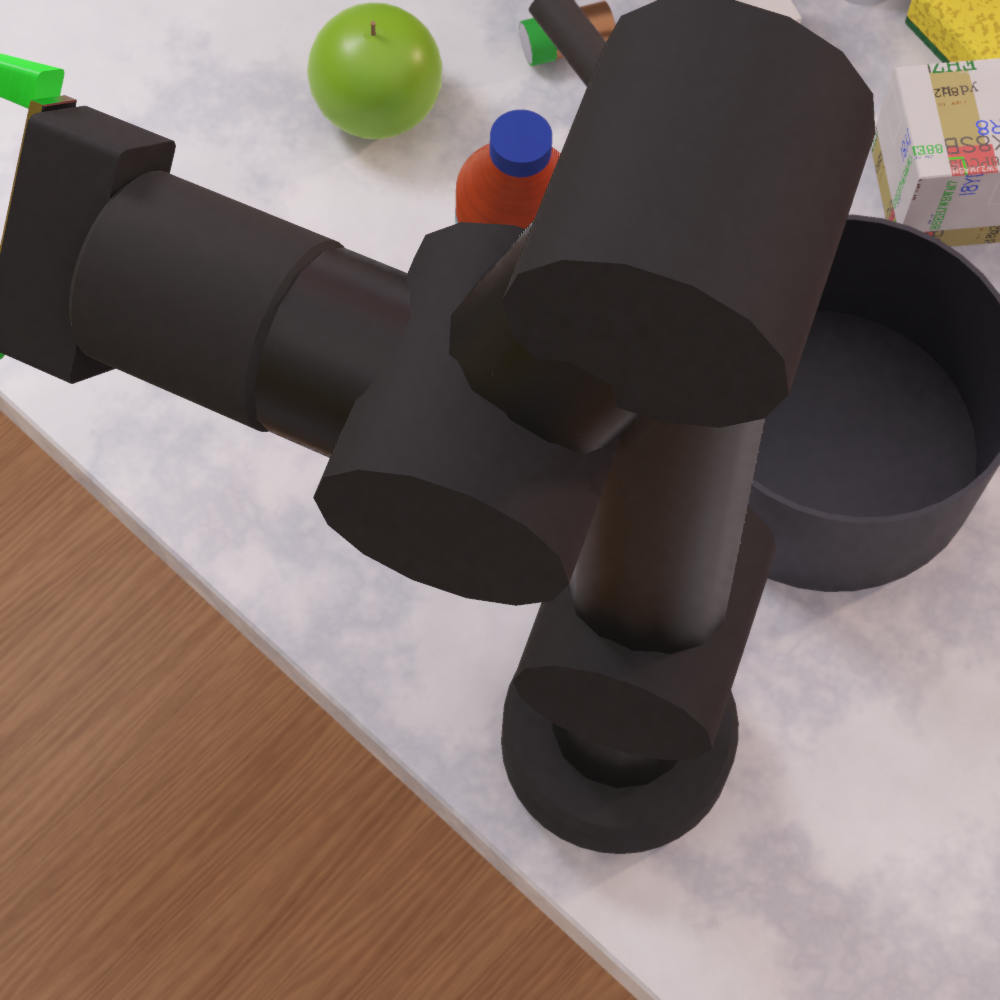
1. Looking at this photo, what's the depth of the surface at column 327, row 496?
28.9in.
2. Looking at this photo, what's the depth of the surface at column 659, row 127?
25.3in.
3. Looking at this photo, what's the depth of the surface at column 796, row 970?
42.8in.
4. Looking at this photo, what's the depth of the surface at column 646, row 761?
41.4in.
5. Looking at this photo, what's the depth of the surface at column 212, row 773?
75.8in.
6. Looking at this photo, what's the depth of the surface at column 899, row 278?
46.6in.
